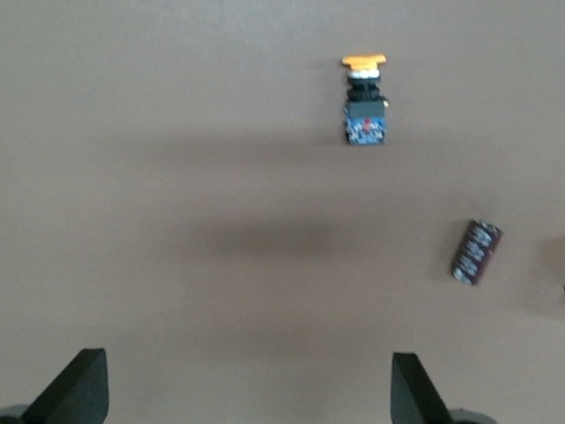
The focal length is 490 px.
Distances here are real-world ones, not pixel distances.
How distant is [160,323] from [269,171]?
205 mm

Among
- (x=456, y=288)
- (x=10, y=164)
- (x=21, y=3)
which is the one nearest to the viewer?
(x=21, y=3)

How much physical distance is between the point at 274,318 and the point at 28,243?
26.7 centimetres

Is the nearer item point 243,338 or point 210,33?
point 210,33

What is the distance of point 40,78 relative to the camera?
0.44 metres

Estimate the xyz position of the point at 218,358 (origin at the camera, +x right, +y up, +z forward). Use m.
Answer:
(-0.071, -0.161, 0.542)

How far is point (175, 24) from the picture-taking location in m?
0.43

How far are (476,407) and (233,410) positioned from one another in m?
0.28

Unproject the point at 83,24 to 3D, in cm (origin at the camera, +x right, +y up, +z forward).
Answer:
(-18.1, 17.0, 43.0)

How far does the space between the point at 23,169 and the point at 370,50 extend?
0.35 metres

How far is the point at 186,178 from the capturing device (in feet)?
1.57

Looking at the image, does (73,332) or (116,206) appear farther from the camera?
(73,332)

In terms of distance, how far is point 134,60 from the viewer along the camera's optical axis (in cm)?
44.1

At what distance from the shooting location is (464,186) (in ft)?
1.60

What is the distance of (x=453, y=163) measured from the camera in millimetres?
478

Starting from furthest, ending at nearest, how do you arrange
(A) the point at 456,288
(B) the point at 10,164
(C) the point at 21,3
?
1. (A) the point at 456,288
2. (B) the point at 10,164
3. (C) the point at 21,3

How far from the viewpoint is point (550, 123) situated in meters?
0.47

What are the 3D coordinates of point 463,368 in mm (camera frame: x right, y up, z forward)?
(205, -177, 554)

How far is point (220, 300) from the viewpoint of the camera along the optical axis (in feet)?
1.71

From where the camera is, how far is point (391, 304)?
52.6 centimetres

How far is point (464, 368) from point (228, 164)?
1.155 ft

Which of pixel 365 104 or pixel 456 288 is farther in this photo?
pixel 456 288

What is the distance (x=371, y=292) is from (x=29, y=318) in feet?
1.21
